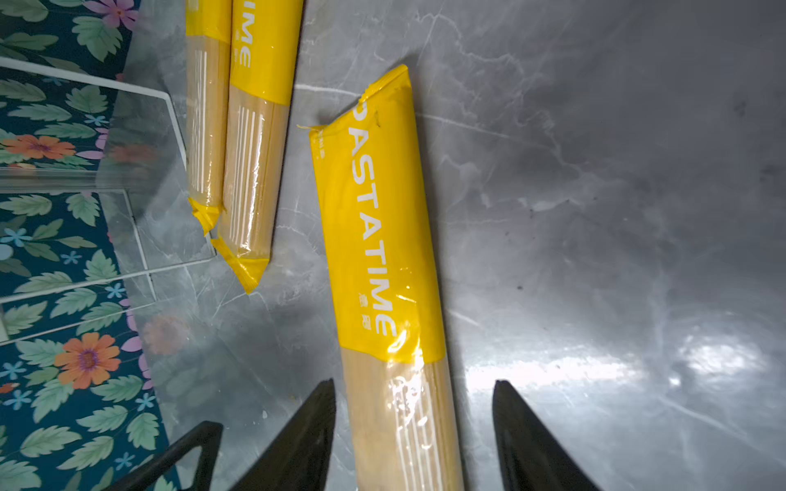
The longest side of the yellow pack @ x=364, y=149 is approximately 14.1 centimeters.
From the lens, the yellow pack @ x=364, y=149 is about 15.2 centimeters away.
